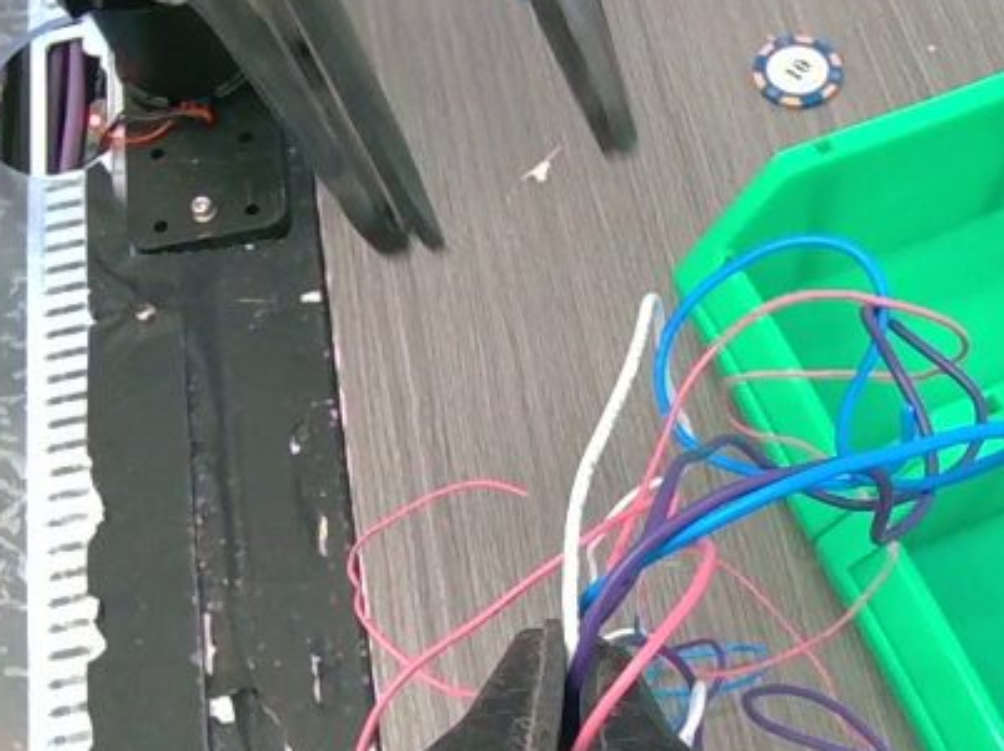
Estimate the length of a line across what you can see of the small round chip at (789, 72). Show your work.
True span ≈ 3.9 cm
Edge pixels: (755, 72), (842, 72)
Span in pixels = 842 − 755 = 87 px
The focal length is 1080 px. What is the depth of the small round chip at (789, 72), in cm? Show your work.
Distance = focal length × true span ÷ span in pixels = 1080 × 3.9 ÷ 87 = 48.4 cm
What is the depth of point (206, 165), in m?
0.477
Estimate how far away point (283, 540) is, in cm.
42.2
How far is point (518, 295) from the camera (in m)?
0.456
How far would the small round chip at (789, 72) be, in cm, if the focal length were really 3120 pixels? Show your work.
Distance = focal length × true span ÷ span in pixels = 3120 × 3.9 ÷ 87 = 139.9 cm
